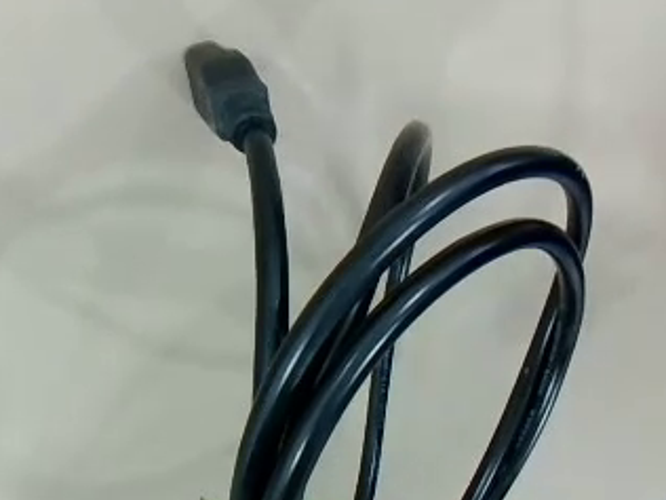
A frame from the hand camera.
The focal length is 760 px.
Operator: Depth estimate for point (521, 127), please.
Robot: Point (521, 127) sits about 26.4 cm away.
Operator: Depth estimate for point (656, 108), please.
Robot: Point (656, 108) sits about 27.6 cm away.
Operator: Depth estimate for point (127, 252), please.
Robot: Point (127, 252) sits about 24.2 cm away.
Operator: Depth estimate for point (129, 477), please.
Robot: Point (129, 477) sits about 26.8 cm away.
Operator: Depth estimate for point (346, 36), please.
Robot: Point (346, 36) sits about 24.0 cm away.
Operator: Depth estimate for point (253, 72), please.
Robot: Point (253, 72) sits about 21.8 cm away.
